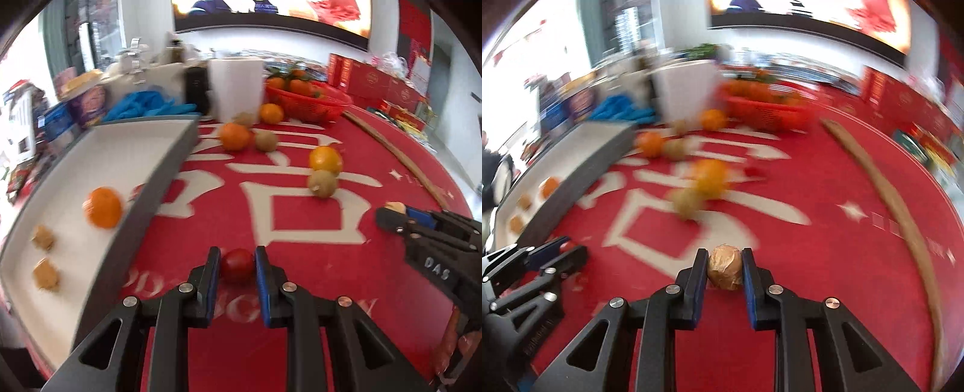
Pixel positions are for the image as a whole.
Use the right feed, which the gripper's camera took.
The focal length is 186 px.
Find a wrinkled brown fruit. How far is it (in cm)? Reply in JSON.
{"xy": [726, 266], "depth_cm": 9.9}
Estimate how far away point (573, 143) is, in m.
0.276
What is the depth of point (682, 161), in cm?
20.3
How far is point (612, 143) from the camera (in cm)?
19.5
